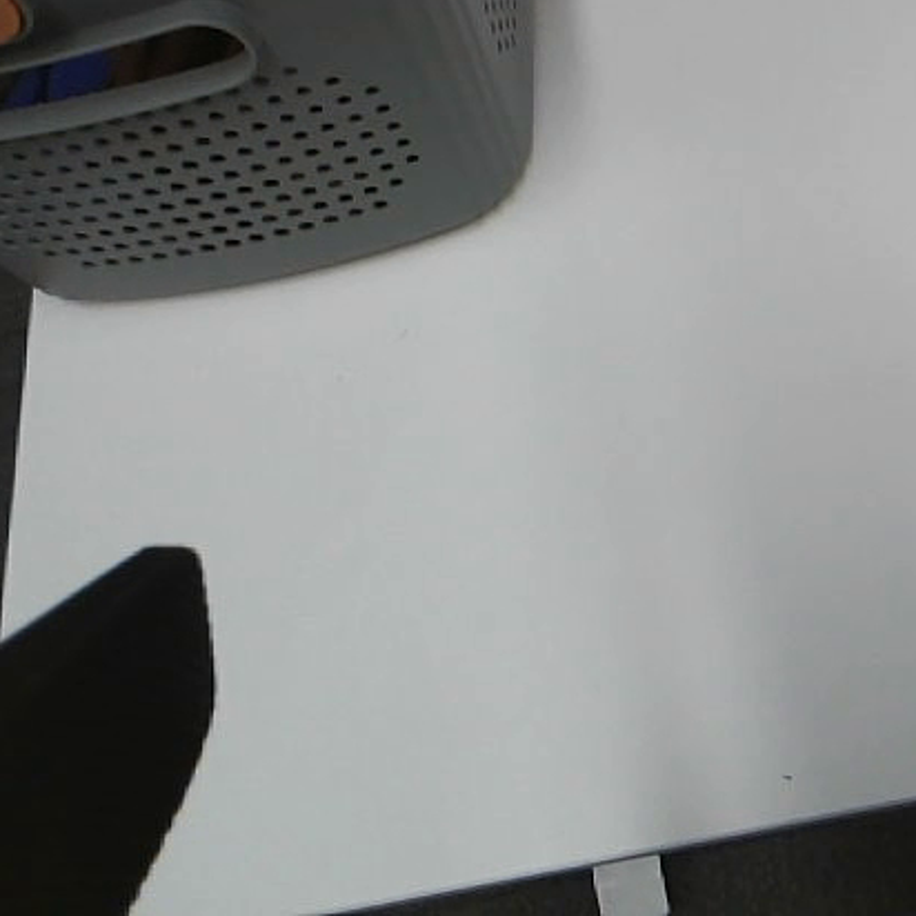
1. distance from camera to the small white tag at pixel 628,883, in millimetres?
349 mm
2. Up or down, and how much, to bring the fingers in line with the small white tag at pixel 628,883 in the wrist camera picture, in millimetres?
213 mm down
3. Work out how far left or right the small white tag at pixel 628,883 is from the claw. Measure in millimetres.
12 mm to the right
